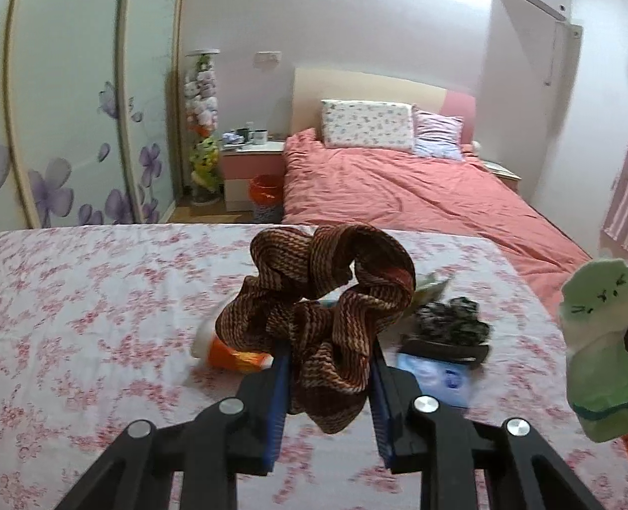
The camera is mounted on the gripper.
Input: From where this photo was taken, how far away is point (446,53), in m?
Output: around 1.91 m
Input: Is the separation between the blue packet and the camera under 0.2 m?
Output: nope
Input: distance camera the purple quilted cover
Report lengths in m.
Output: I can't spot any purple quilted cover.
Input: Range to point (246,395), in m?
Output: around 0.08 m
